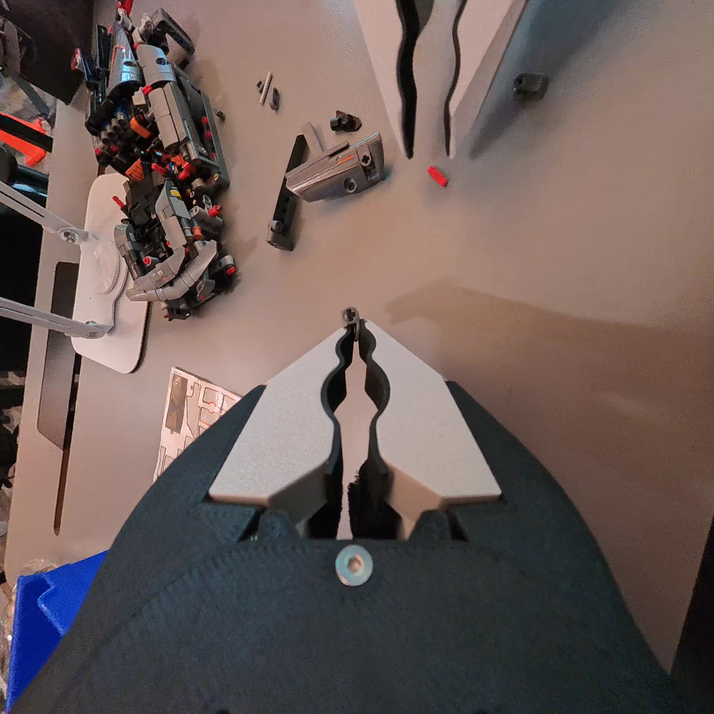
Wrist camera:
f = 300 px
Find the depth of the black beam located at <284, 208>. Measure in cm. Approximately 23.0 cm
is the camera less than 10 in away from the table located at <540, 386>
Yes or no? Yes
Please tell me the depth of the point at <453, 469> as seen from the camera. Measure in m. Approximately 0.069 m
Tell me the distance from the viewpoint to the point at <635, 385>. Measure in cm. Approximately 14.0 cm
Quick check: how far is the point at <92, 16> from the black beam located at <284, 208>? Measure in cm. Approximately 48.3 cm
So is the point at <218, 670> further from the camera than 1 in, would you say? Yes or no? Yes
